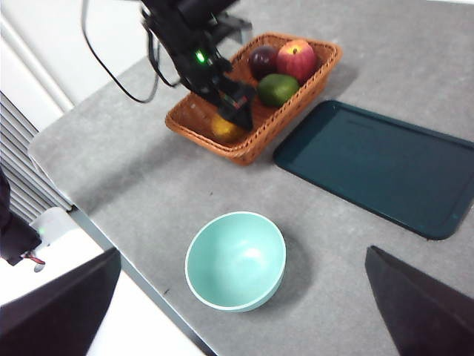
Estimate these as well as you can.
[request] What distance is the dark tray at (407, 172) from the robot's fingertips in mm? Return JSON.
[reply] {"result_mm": 401}
